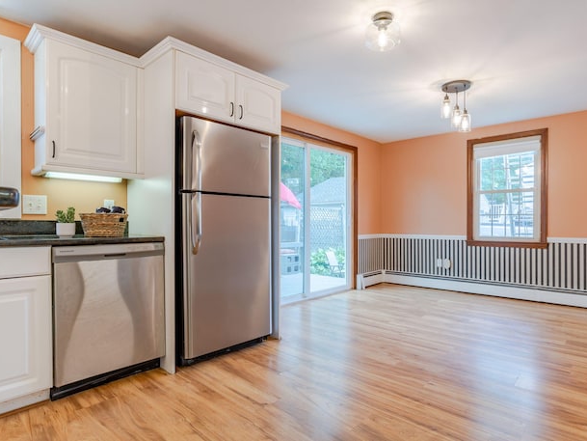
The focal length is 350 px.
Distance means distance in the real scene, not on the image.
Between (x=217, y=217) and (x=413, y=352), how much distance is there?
175 centimetres

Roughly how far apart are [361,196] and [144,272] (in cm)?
368

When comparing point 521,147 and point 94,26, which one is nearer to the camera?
point 94,26

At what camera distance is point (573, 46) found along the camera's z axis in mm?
2514

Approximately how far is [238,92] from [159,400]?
2079 mm

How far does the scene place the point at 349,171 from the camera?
16.7 feet

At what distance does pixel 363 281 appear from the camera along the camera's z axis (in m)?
5.19

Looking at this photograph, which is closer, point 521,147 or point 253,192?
point 253,192

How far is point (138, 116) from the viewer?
2.52m

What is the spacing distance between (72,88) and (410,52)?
2.34 metres

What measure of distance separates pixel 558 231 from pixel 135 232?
15.1 ft

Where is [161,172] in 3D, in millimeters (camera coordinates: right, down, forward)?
(-876, -320, 2356)

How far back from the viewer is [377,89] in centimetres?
339

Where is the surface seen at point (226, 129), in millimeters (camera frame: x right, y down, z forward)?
(-471, -643, 2508)

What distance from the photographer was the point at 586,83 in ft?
10.5

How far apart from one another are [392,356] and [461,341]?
0.73 meters

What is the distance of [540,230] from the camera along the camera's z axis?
4.30 m

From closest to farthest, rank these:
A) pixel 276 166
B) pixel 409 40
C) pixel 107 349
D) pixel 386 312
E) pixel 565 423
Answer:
1. pixel 565 423
2. pixel 107 349
3. pixel 409 40
4. pixel 276 166
5. pixel 386 312

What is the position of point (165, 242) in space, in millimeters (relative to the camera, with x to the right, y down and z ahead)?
(-838, 145, 2320)

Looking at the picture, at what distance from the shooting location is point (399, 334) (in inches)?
120

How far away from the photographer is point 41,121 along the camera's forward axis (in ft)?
7.14

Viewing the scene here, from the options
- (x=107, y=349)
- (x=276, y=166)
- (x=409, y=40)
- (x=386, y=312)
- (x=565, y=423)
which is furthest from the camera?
(x=386, y=312)
